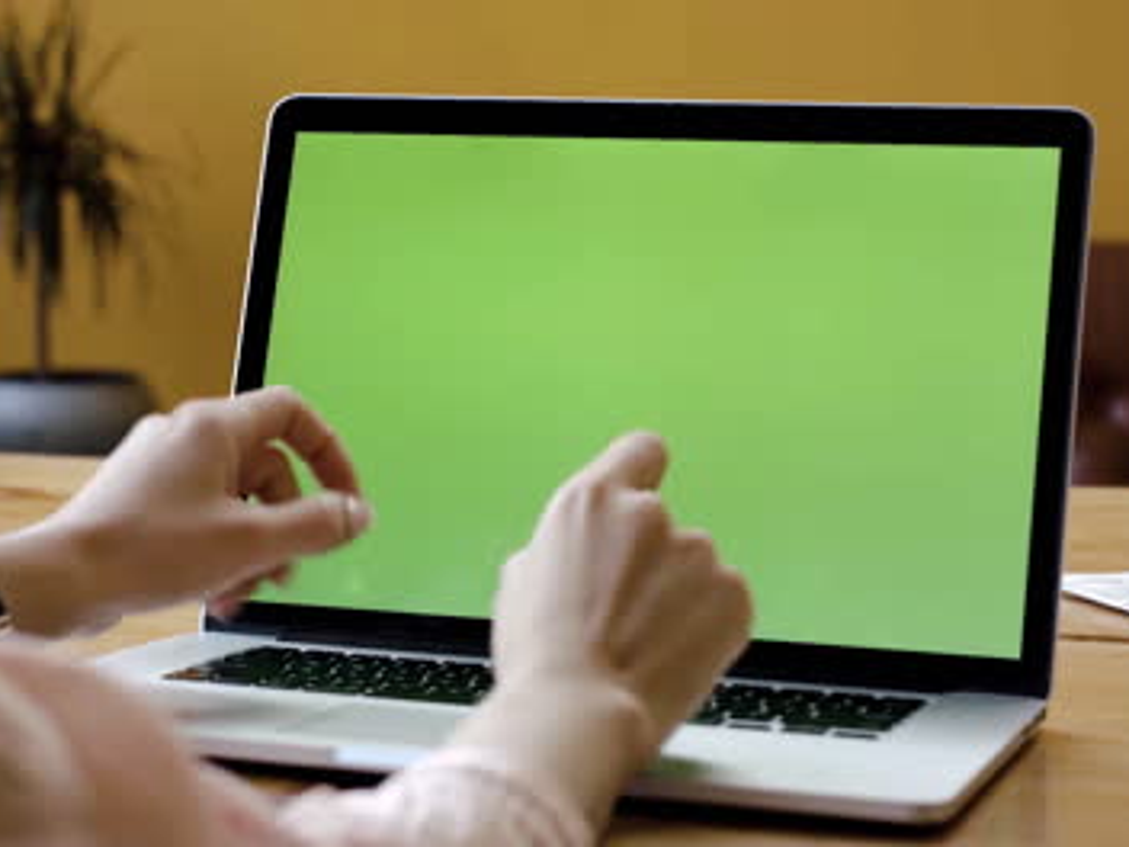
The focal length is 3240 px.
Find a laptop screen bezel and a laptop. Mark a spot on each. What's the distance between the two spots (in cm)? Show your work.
Laptop screen bezel: at (720, 129), depth ≈ 131.8 cm
Laptop: at (707, 338), depth ≈ 130.0 cm
Offset across the image ≈ 8.5 cm
Depth offset = 131.8 - 130.0 = 1.8 cm
Total distance = sqrt(offset across the image^2 + depth offset^2) = sqrt(8.5^2 + 1.8^2) = 8.7 cm
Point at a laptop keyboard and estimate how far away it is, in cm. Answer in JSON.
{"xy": [476, 681], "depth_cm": 122.9}
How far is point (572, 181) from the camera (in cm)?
133.3
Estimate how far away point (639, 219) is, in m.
1.320
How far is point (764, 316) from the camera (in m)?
1.296
